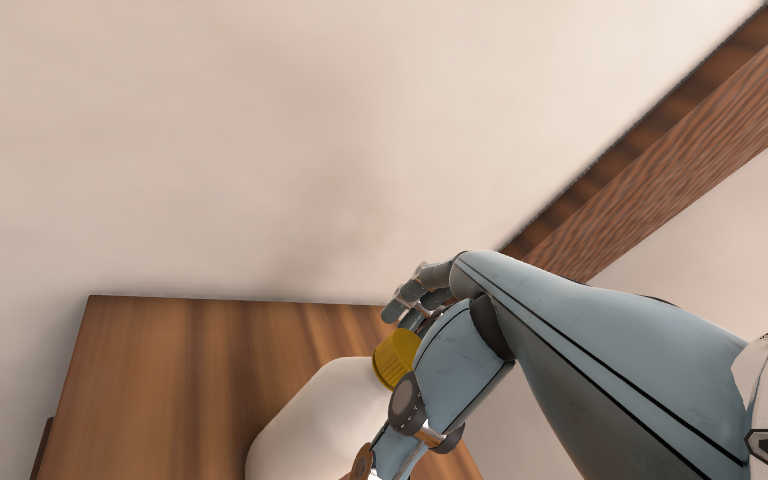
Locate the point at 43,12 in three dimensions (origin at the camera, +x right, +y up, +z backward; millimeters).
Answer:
(-166, 111, -135)

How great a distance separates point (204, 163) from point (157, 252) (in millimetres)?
101

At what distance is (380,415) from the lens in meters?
0.171

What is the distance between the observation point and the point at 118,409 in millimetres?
205

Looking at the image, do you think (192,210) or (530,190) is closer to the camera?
(192,210)

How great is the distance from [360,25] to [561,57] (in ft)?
0.742

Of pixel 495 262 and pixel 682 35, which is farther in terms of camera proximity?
pixel 682 35

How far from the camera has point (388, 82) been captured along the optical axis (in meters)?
0.230

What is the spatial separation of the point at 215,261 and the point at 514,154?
14.92 inches

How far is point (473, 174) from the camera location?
1.179 ft

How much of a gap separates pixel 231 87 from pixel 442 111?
18.3cm

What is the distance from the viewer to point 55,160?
0.175 metres

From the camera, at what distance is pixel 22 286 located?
0.218 m

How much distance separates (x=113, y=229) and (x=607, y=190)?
644mm

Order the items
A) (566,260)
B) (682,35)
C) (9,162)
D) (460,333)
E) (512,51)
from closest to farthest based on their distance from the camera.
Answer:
(460,333), (9,162), (512,51), (682,35), (566,260)

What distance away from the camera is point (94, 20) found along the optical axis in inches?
5.64

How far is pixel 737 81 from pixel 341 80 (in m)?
0.576

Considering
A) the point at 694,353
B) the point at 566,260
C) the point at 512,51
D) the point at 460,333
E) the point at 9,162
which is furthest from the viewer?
the point at 566,260

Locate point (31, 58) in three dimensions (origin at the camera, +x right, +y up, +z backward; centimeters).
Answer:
(-18.2, 9.4, -14.3)

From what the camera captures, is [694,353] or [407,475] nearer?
[694,353]

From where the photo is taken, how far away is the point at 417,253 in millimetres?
435

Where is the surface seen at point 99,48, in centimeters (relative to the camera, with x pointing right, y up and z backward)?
(-15.4, 10.4, -15.0)

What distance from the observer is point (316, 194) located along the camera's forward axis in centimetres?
27.7
